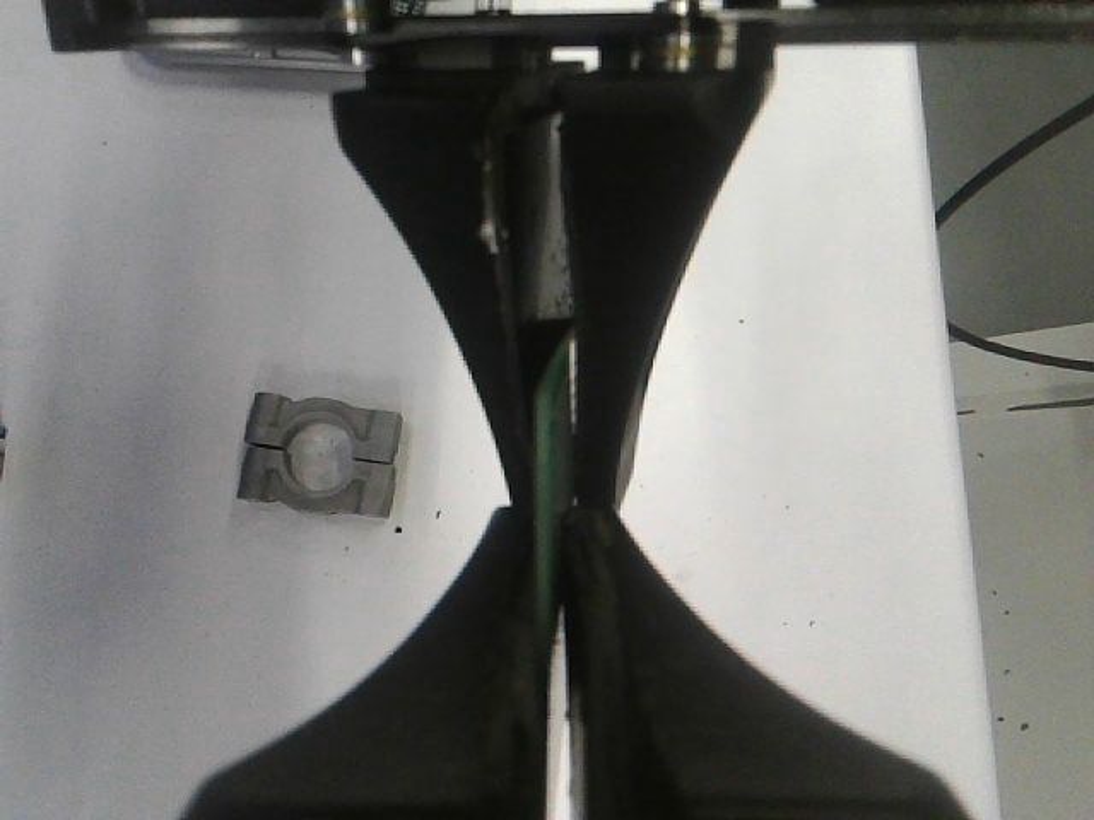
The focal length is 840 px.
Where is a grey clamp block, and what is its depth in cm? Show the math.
Pixel: (320, 453)
Opposite edges: (249, 446), (391, 463)
Size in pixels = √((391 − 249)² + (463 − 446)²) = 143 px
True size ≈ 5.0 cm
Distance from the camera = focal length × true size / size in pixels = 840 × 5.0 / 143 = 29.4 cm
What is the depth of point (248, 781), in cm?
5.7
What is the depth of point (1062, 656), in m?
0.621
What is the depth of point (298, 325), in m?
0.317
